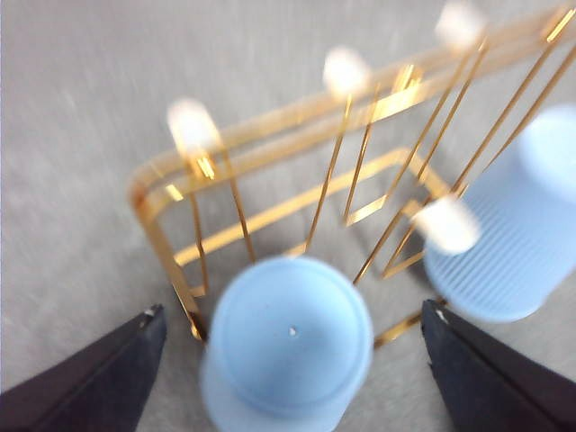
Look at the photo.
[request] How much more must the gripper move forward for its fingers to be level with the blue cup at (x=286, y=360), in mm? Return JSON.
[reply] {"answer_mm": 9}
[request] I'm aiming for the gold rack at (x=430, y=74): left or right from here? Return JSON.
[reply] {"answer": "right"}
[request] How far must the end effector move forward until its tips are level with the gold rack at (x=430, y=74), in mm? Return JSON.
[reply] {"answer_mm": 359}
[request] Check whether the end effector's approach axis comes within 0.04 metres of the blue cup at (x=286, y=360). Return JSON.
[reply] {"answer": true}
